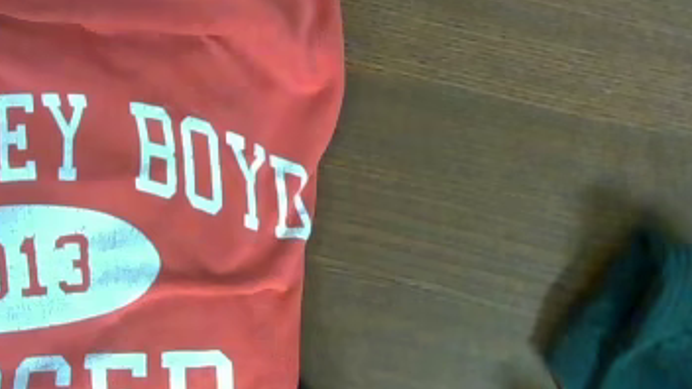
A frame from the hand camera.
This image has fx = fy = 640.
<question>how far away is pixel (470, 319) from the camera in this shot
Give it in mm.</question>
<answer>~323 millimeters</answer>
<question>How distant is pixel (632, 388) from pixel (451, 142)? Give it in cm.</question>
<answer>~15.1 centimeters</answer>
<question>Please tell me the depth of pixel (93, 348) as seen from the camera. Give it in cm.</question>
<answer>~29.6 centimeters</answer>
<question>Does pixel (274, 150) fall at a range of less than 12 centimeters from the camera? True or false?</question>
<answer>False</answer>
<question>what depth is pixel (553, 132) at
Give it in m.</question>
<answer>~0.327 meters</answer>
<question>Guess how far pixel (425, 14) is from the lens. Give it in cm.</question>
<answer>~32.7 centimeters</answer>
